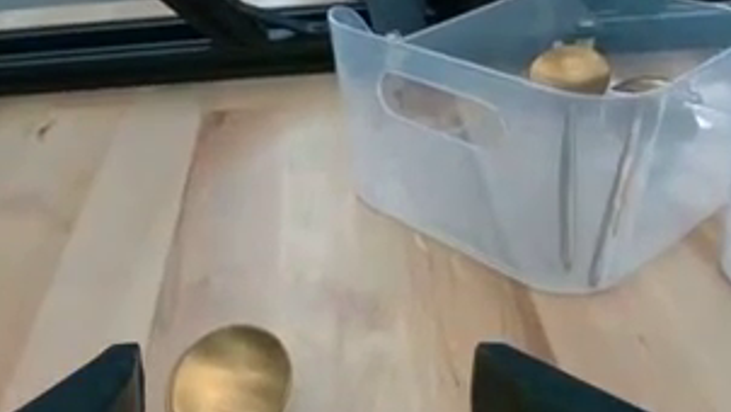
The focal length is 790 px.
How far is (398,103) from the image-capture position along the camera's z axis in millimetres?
300

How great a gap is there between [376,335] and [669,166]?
113 mm

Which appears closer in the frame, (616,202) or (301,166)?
(616,202)

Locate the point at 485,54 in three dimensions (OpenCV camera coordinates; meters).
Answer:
(0.058, -0.075, 0.410)

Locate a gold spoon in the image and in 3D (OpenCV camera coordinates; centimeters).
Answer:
(226, 386), at (-4.1, 5.3, 22.7)

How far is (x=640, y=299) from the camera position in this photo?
0.955 feet

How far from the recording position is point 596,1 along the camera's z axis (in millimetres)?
446

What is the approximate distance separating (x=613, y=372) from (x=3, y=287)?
0.228 m

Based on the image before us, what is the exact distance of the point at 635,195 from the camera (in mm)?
272

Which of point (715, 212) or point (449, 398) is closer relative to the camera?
point (449, 398)

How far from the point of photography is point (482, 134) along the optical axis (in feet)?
0.905

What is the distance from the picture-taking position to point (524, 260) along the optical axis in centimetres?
29.3

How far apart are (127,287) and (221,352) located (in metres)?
0.083

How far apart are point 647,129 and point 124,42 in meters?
0.356

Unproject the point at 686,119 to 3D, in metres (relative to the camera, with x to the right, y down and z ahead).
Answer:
(0.101, -0.027, 0.270)

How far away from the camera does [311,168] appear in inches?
14.84

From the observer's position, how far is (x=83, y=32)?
0.503 metres

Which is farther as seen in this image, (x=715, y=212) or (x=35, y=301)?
(x=715, y=212)
